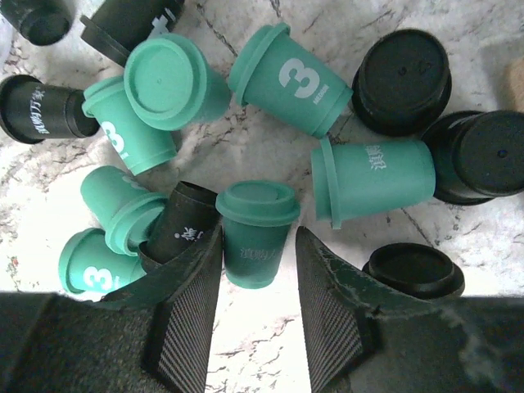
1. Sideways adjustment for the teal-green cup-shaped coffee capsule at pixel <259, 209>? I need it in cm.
0.4 cm right
